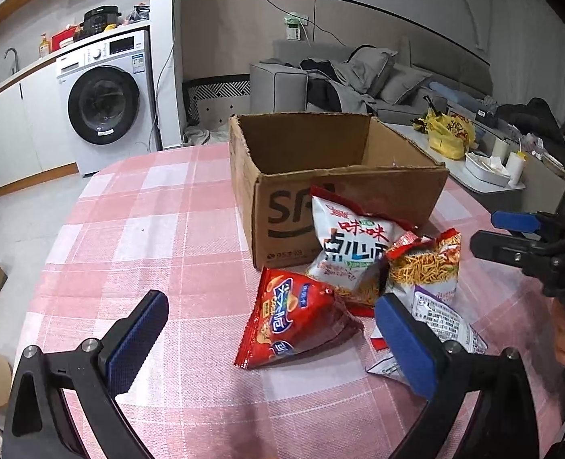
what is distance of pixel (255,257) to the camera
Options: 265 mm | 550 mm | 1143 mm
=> 265 mm
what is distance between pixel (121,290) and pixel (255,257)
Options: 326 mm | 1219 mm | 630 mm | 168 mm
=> 168 mm
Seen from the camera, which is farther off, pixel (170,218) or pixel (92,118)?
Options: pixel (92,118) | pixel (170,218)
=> pixel (92,118)
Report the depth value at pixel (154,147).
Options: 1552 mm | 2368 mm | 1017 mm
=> 1552 mm
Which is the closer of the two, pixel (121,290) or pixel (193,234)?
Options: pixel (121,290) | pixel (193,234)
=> pixel (121,290)
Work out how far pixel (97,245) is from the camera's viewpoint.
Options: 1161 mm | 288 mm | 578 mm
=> 288 mm
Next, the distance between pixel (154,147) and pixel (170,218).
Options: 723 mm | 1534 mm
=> 1534 mm
